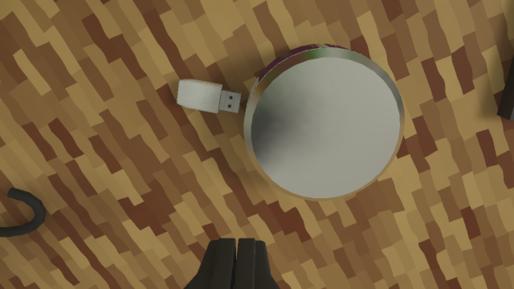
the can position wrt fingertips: right: 4.2 centimeters, then up: 4.2 centimeters, then forward: 5.1 centimeters
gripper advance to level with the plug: 7.9 centimeters
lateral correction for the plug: left
